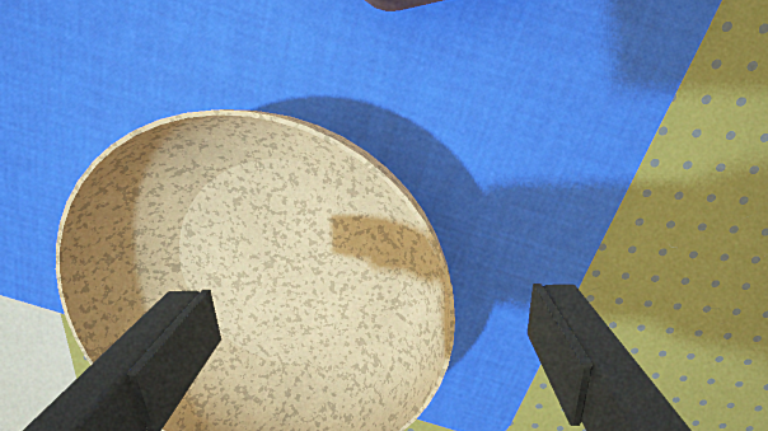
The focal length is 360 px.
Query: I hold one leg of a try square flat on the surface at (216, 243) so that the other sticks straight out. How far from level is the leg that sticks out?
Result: about 90°
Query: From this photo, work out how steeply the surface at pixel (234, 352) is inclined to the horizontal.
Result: about 34°
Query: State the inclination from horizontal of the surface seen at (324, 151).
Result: about 42°
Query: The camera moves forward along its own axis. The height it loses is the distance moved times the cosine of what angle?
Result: about 21°
